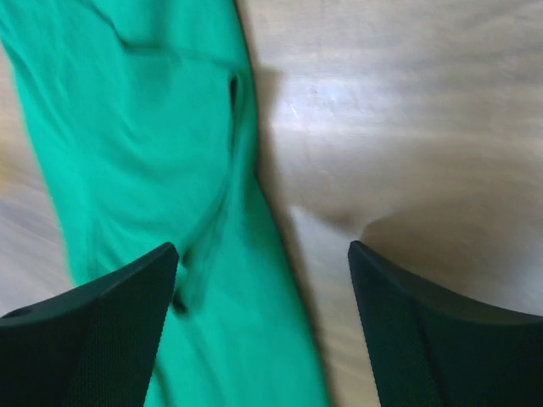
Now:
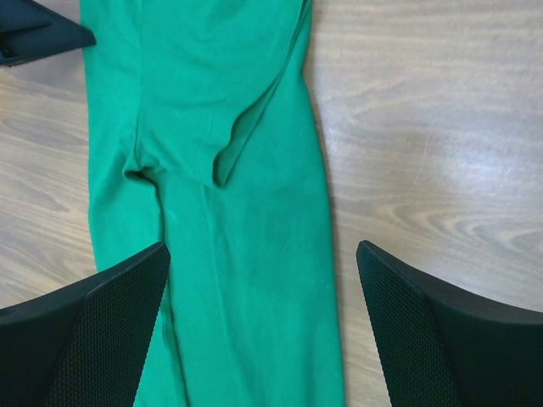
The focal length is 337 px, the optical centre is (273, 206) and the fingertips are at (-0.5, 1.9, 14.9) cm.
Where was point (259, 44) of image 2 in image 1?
[195, 143]
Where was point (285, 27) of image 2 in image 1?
[220, 124]
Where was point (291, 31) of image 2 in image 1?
[226, 131]
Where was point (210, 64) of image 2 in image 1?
[148, 170]
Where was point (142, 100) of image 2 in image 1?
[91, 204]
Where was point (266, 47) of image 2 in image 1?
[205, 147]
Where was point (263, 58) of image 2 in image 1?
[204, 161]
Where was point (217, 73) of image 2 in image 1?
[157, 182]
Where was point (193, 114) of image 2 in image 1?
[140, 235]
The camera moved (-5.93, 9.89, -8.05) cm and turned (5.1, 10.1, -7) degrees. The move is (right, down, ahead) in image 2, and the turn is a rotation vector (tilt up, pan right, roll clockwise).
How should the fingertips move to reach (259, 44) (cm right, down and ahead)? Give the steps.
In image 1: (195, 143)
Lens distortion: small
Corrected for the turn = (195, 143) rotated by (-5.1, -10.1, 7) degrees = (138, 158)
Parallax in x = 138 - 259 = -121 px
Pixels from centre = 138 - 273 = -135 px
Depth = (focal length × move right - pixels from centre × move ahead) / parallax = (337 × (-5.93) - (-135) × (-8.05)) / (-121) = (-1998.41 - 1086.75) / (-121) = -3085.16 / (-121) = 25.5 cm
Right of the camera = (x - centre x) × depth / focal length = (259 - 273) × 25.5 / 337 = -1.1 cm
Down from the camera = (y - centre y) × depth / focal length = (44 - 206) × 25.5 / 337 = -12.3 cm
Offset = (right, down, depth) - fingertips = (-1.1, -12.3, 25.5) - (-0.5, 1.9, 14.9) = (-0.6, -14.2, 10.6) cm
Would the fingertips close on that exact spot? no
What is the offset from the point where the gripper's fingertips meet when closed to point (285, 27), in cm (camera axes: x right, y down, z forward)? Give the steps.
In image 1: (220, 124)
Lens distortion: small
Corrected for the turn = (220, 124) rotated by (-5.1, -10.1, 7) degrees = (167, 143)
Parallax in x = 167 - 285 = -118 px
Pixels from centre = 167 - 273 = -106 px
Depth = (focal length × move right - pixels from centre × move ahead) / parallax = (337 × (-5.93) - (-106) × (-8.05)) / (-118) = (-1998.41 - 853.3) / (-118) = -2851.71 / (-118) = 24.2 cm
Right of the camera ≈ 0.9 cm
Down from the camera ≈ -13.0 cm
Offset = (right, down, depth) - fingertips = (0.9, -13.0, 24.2) - (-0.5, 1.9, 14.9) = (1.4, -14.9, 9.3) cm
Would the fingertips close on that exact spot? no
